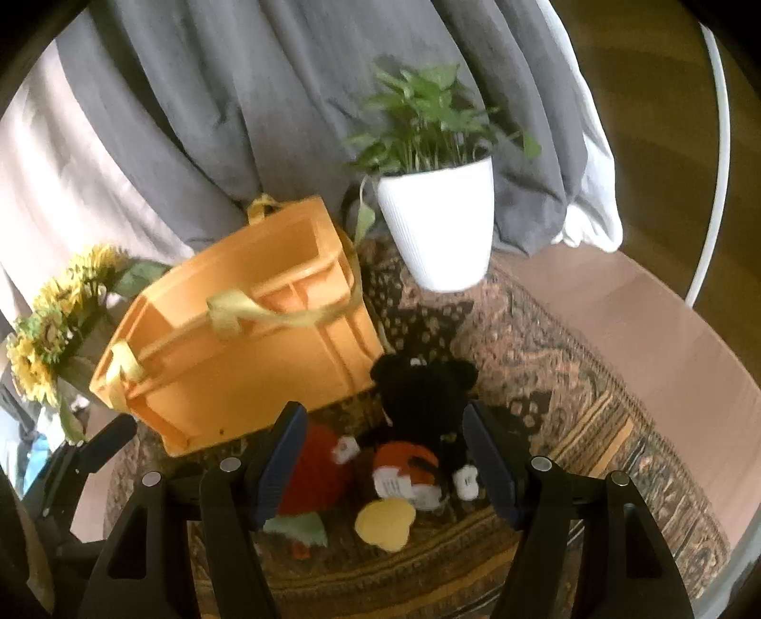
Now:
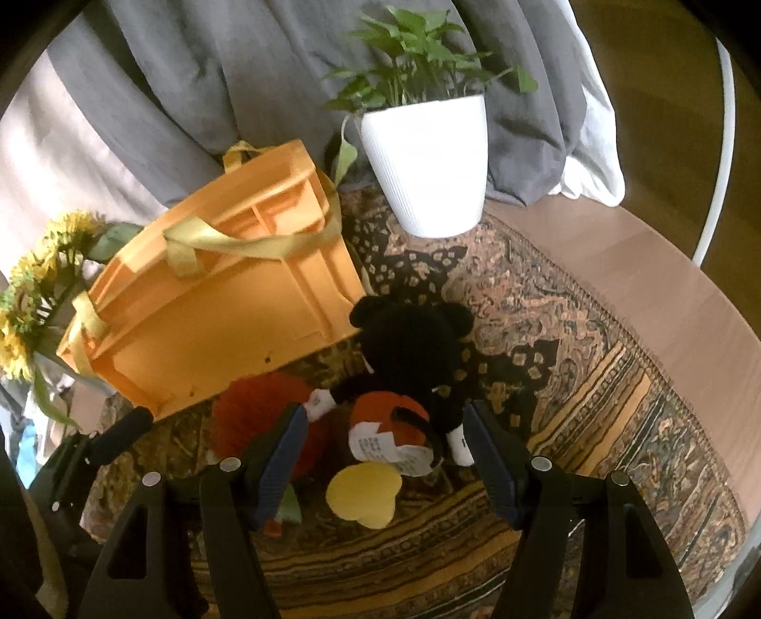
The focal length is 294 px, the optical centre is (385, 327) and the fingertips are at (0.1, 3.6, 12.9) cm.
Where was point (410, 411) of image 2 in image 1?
[424, 458]
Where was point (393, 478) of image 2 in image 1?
[408, 510]
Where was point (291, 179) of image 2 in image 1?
[322, 260]
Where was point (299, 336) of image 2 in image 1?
[324, 386]
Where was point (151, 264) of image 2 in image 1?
[194, 324]
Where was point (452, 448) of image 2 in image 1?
[456, 486]
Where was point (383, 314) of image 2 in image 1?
[399, 371]
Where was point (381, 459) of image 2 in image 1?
[399, 496]
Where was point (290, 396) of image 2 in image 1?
[323, 444]
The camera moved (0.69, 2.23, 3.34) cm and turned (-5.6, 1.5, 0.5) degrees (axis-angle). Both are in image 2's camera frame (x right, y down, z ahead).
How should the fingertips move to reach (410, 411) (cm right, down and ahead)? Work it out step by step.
Same point in image 1: (424, 458)
Lens distortion: too large to triangulate
Depth ≈ 14.0 cm
Right of the camera = (x - centre x) × depth / focal length = (410 - 385) × 14.0 / 294 = 1.2 cm
Down from the camera = (y - centre y) × depth / focal length = (411 - 327) × 14.0 / 294 = 4.0 cm
Offset = (right, down, depth) - fingertips = (1.2, 4.0, 14.0) - (0.1, 3.6, 12.9) = (1.1, 0.4, 1.1) cm
If I closed now, would that point be between the fingertips? maybe
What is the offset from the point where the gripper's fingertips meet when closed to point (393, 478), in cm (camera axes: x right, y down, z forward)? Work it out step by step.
Same point in image 1: (408, 510)
Lens distortion: too large to triangulate
Depth ≈ 12.7 cm
Right of the camera ≈ 0.4 cm
Down from the camera ≈ 7.2 cm
Offset = (right, down, depth) - fingertips = (0.4, 7.2, 12.7) - (0.1, 3.6, 12.9) = (0.3, 3.6, -0.2) cm
If I closed now, would that point be between the fingertips? no
